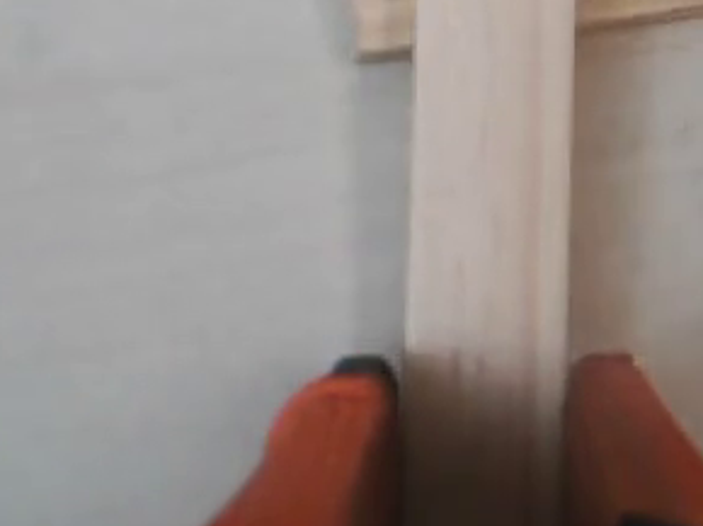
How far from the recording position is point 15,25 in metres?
0.137

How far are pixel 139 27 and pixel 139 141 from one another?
0.014 metres

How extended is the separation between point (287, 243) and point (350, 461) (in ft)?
0.157

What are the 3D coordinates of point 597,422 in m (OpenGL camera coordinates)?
(0.021, -0.013, -0.101)

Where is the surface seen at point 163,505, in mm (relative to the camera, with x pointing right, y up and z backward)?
(-19, -25, -132)

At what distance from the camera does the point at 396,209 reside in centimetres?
14.2

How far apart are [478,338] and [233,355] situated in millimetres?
34

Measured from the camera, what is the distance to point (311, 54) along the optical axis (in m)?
0.144

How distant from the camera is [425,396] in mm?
113

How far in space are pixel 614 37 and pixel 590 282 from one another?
0.032m

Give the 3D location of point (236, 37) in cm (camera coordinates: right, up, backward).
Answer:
(-1.4, 2.7, -14.2)

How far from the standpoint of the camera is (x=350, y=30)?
14.6cm

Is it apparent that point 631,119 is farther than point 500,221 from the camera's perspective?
Yes

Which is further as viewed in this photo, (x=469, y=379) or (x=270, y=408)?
(x=270, y=408)

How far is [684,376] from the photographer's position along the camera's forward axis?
148mm

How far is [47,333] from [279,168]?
0.031 metres

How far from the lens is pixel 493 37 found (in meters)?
0.118

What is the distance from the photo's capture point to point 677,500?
89 millimetres

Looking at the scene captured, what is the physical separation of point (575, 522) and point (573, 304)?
4.3 cm

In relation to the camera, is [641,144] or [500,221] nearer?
[500,221]

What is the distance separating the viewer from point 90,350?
13.3 centimetres
